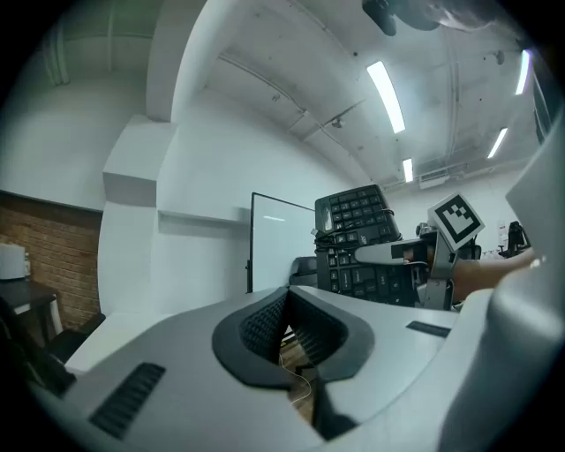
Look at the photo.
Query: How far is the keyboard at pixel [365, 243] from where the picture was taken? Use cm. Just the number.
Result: 21
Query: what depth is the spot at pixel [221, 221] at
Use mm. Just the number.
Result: 1084
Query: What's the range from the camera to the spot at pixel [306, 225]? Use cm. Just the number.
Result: 149
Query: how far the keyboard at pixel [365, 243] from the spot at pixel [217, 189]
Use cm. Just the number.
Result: 115
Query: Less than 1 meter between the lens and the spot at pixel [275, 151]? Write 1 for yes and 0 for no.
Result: 0
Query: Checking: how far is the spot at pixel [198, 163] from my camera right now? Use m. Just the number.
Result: 0.97
